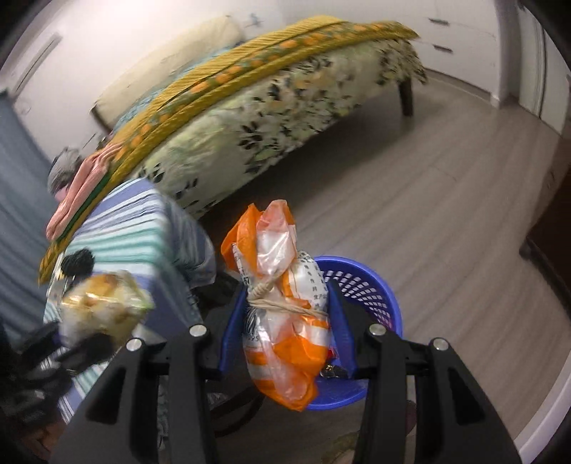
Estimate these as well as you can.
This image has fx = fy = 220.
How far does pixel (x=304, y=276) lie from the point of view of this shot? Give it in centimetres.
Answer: 11.1 cm
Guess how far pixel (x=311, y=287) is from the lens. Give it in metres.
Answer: 0.108 m
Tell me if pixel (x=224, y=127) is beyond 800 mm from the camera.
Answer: Nope
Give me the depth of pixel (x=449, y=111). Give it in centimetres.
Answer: 80.4 cm
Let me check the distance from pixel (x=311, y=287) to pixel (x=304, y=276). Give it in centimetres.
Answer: 0.7 cm
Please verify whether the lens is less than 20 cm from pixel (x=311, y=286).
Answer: Yep
